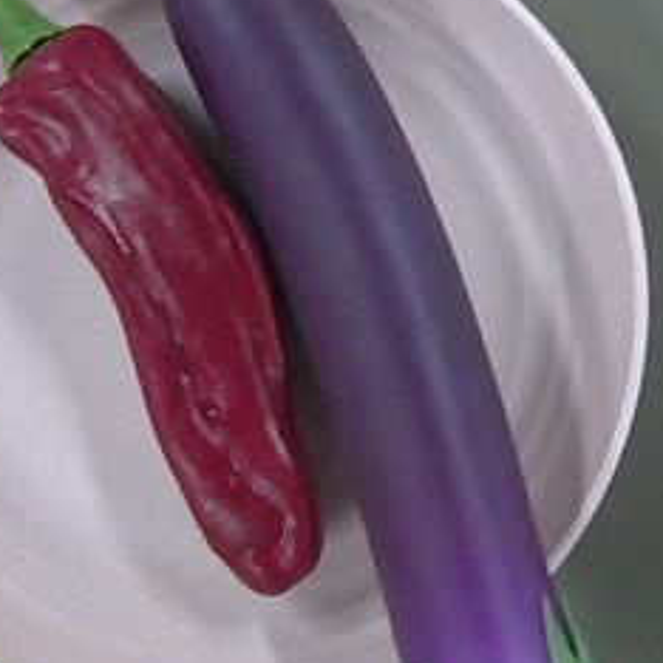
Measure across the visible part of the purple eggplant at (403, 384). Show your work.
Real size ≈ 3.6 cm
Endpoints: (328, 410), (486, 357)
Size in pixels = √((486 - 328)² + (410 - 357)²) = 167 px
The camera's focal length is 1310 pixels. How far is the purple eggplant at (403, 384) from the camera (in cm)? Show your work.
Depth = focal length · real size / size in pixels = 1310 · 3.6 / 167 = 28.2 cm
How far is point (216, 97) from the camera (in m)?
0.299
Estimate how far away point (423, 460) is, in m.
0.277
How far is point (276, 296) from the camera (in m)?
0.299
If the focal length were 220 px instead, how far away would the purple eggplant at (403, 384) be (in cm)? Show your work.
Depth = focal length · real size / size in pixels = 220 · 3.6 / 167 = 4.7 cm
